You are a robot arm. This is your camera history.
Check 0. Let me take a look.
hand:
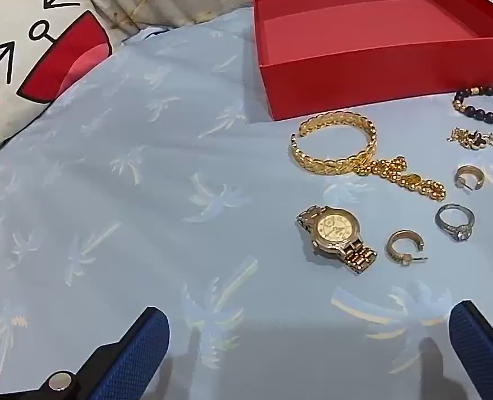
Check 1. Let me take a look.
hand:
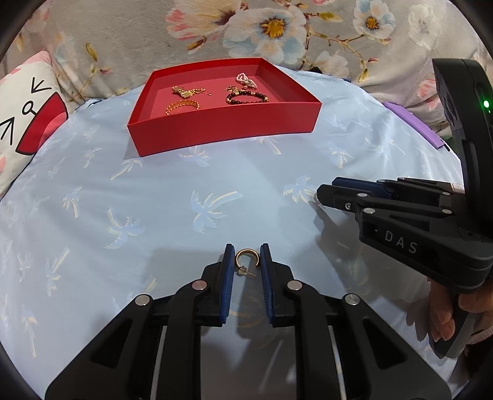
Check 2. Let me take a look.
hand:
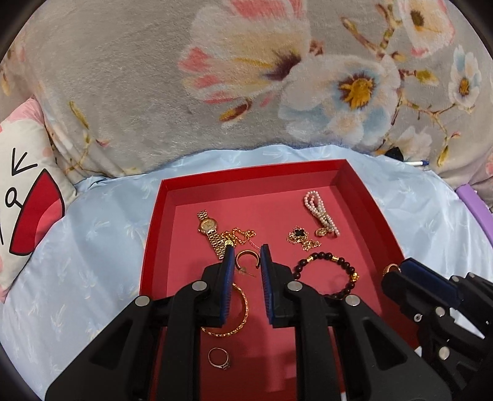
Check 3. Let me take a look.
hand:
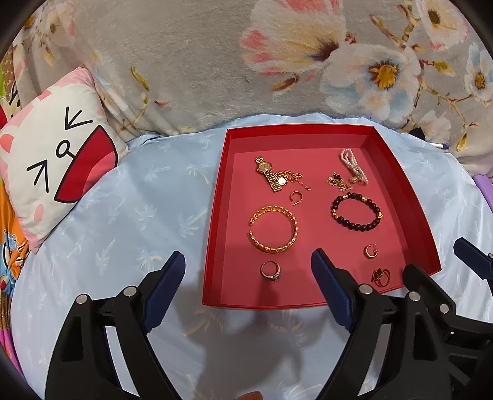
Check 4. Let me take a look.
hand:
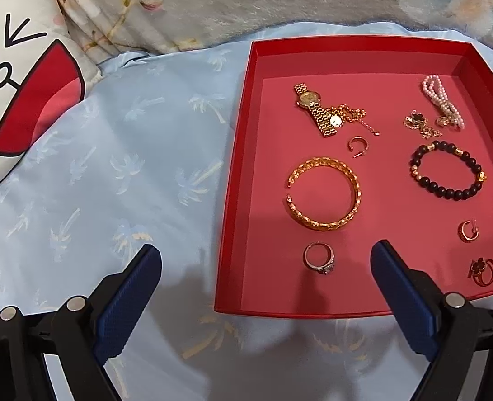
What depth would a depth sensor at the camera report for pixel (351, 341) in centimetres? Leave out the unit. 15.3
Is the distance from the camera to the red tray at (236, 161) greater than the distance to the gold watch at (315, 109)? No
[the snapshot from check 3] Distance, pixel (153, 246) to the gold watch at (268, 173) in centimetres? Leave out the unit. 18.6
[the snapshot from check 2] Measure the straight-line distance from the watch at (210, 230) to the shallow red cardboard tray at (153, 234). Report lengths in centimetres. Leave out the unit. 6.5
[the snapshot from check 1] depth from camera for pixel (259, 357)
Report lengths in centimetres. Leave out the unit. 8.5
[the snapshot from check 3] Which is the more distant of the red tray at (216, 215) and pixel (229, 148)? pixel (229, 148)
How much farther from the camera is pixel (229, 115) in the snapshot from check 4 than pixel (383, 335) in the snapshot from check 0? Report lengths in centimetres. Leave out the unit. 14.1
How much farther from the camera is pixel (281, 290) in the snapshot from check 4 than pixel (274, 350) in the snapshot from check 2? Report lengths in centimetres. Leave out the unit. 5.0
